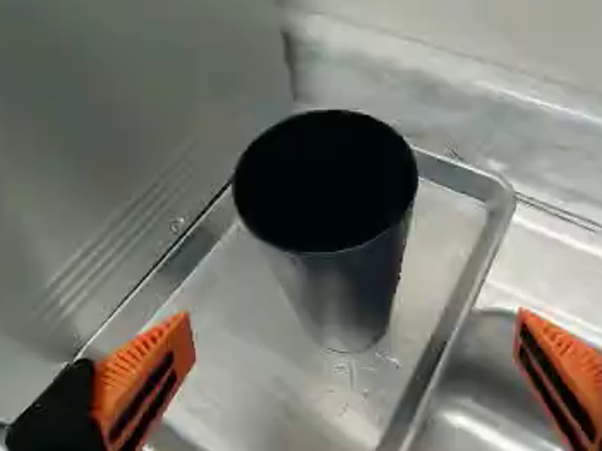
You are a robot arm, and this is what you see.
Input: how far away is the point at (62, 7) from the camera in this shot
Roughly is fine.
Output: Approximately 21 centimeters.
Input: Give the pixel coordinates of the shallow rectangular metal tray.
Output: (318, 434)
